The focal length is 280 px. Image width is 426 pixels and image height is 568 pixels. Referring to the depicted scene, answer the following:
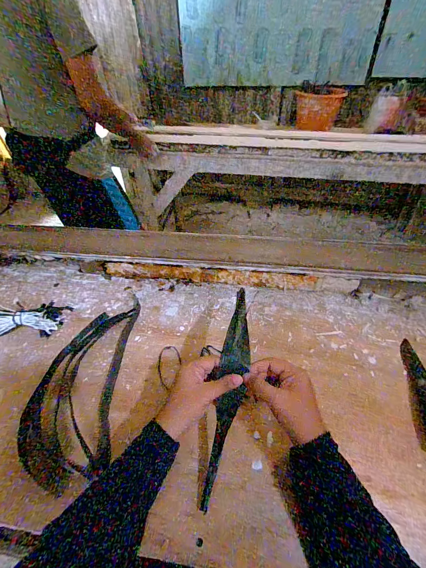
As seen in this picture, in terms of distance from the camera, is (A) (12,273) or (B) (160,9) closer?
(A) (12,273)

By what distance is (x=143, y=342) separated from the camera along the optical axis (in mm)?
530

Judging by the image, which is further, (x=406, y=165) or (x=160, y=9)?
(x=160, y=9)

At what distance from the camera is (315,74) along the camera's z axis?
1.882 m

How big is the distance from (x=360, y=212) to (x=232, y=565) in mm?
807

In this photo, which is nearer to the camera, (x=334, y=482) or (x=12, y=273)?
(x=334, y=482)

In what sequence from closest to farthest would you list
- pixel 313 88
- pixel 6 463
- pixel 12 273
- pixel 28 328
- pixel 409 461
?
1. pixel 409 461
2. pixel 6 463
3. pixel 28 328
4. pixel 12 273
5. pixel 313 88

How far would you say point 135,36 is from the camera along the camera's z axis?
1838 mm

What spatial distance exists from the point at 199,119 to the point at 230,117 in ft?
0.813

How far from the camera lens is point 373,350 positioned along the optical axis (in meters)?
0.508

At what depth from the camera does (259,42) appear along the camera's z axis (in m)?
1.925

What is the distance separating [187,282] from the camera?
2.125 feet

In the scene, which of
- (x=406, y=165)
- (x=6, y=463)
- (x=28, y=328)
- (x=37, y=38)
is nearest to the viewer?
(x=6, y=463)

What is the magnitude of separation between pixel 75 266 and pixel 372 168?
1.334 meters

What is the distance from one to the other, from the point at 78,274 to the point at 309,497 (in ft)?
2.020

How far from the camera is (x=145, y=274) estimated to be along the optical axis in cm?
65.4

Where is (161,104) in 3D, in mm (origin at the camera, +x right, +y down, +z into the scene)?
(-411, -1417, 2236)

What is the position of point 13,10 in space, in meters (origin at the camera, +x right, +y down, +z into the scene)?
(-0.571, -0.782, 0.808)

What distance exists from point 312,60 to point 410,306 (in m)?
1.998

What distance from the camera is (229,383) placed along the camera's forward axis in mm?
370

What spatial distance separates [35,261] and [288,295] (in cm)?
62.7

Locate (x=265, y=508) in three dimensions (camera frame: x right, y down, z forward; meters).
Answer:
(0.064, 0.273, 0.344)

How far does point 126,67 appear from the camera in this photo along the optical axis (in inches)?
78.20
